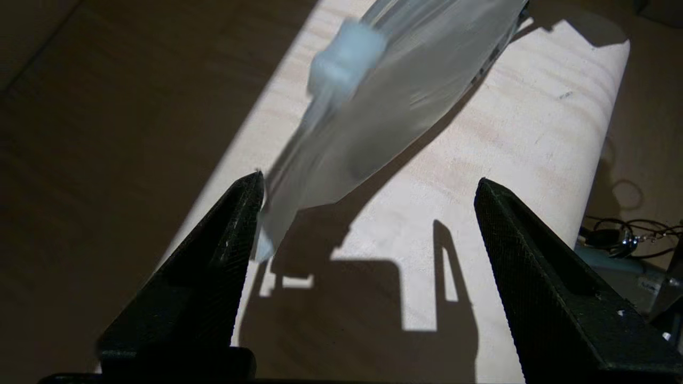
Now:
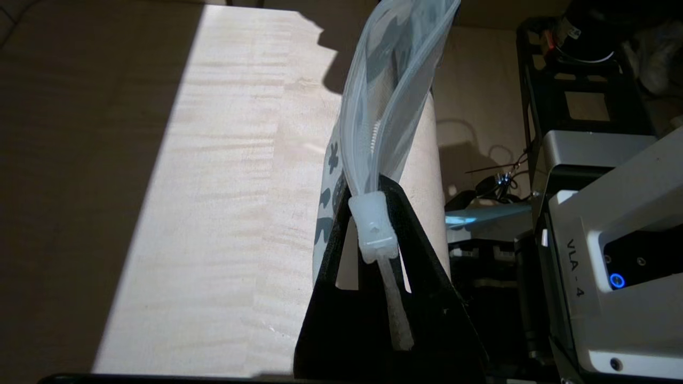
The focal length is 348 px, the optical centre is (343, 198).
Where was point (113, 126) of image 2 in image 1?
[216, 61]
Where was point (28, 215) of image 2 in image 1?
[111, 136]
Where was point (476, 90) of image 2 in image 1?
[632, 107]
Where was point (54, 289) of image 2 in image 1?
[112, 225]
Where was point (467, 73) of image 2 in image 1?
[630, 83]
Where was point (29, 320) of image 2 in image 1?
[83, 248]
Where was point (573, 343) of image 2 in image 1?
out of view
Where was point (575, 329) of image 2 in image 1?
out of view
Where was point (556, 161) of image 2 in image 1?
out of view
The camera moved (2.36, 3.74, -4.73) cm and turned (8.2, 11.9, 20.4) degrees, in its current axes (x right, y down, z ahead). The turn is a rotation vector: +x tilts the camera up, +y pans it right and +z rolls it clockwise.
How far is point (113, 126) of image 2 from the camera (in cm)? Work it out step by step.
Match in image 1: (216, 61)
Lens distortion: small
Corrected for the turn = (216, 61) rotated by (-8.2, -11.9, -20.4) degrees = (98, 172)
Disparity in y = 172 - 126 = 46 px
Pixels from centre = 172 - 198 = -26 px
Depth = (focal length × move down - pixels from centre × move ahead) / disparity = (348 × 3.74 - (-26) × (-4.73)) / 46 = (1301.52 - 122.98) / 46 = 1178.54 / 46 = 25.6 cm
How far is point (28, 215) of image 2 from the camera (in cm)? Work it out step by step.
Match in image 1: (111, 136)
Lens distortion: small
Corrected for the turn = (111, 136) rotated by (-8.2, -11.9, -20.4) degrees = (-11, 294)
Disparity in y = 294 - 215 = 79 px
Pixels from centre = 294 - 198 = 96 px
Depth = (focal length × move down - pixels from centre × move ahead) / disparity = (348 × 3.74 - 96 × (-4.73)) / 79 = (1301.52 - (-454.08)) / 79 = 1755.6 / 79 = 22.2 cm
